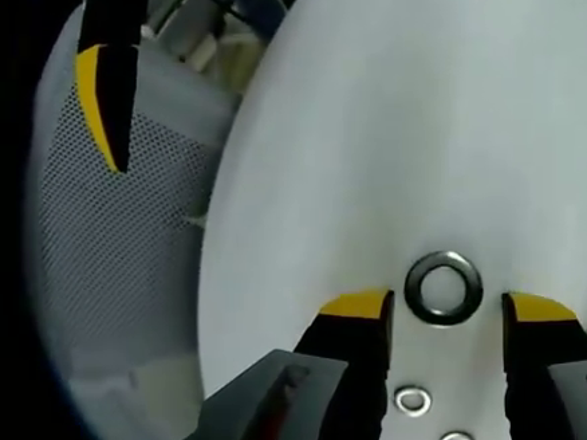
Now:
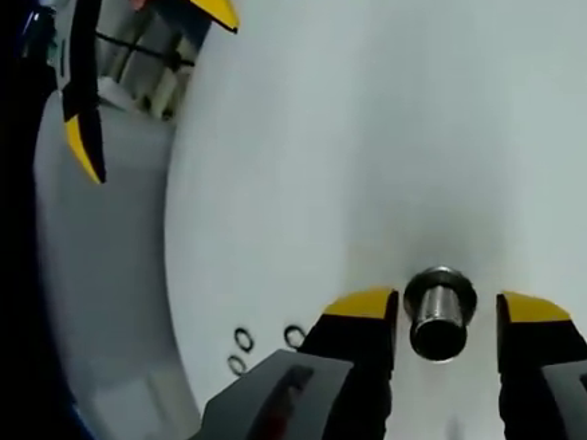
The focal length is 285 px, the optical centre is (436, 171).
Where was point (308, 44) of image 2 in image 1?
[464, 42]
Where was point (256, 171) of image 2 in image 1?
[386, 188]
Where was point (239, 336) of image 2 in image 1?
hidden
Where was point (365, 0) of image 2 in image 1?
[526, 12]
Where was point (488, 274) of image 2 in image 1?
out of view
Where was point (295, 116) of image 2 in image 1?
[452, 127]
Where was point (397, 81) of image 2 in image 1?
[577, 117]
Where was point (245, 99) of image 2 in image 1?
[369, 87]
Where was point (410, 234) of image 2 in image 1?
[583, 292]
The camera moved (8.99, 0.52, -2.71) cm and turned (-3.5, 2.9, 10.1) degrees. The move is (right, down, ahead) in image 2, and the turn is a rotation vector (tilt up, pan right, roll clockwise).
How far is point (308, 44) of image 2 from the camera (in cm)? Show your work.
Same point in image 1: (464, 42)
Lens distortion: too large to triangulate
Estimated depth ≈ 18.5 cm
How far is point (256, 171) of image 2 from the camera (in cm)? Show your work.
Same point in image 1: (386, 188)
Lens distortion: too large to triangulate
Estimated depth ≈ 16.4 cm
